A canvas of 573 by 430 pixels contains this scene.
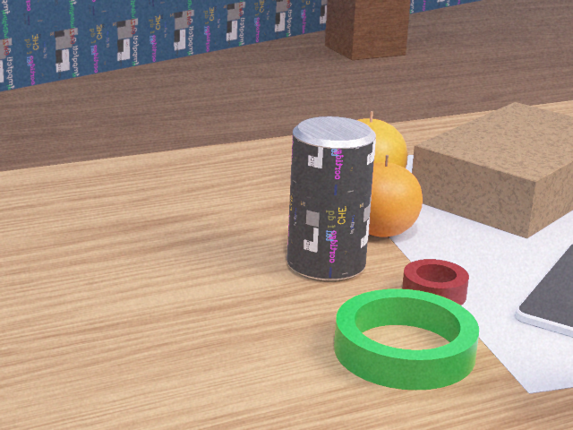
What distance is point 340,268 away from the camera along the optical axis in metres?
0.864

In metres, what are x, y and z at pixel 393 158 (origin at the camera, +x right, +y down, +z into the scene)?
(0.101, -0.054, 1.009)

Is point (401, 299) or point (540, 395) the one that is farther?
point (401, 299)

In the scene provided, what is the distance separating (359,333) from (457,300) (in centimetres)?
12.2

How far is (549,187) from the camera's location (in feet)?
3.173

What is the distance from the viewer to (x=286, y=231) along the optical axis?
0.959 m

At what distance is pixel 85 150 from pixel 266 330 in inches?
87.87

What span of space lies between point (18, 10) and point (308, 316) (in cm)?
275.8

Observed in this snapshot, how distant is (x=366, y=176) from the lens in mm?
844

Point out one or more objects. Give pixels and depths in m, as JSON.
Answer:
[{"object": "box", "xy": [501, 169], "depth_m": 0.962}]

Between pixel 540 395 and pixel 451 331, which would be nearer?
pixel 540 395

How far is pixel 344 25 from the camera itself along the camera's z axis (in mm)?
3904

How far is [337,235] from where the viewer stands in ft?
2.791

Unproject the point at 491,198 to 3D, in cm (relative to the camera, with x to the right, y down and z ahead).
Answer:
(18.7, -1.5, 97.4)

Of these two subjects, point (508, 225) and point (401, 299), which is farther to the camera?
point (508, 225)

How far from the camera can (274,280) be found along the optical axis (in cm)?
87.0

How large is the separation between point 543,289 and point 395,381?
190mm

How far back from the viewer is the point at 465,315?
77.9cm
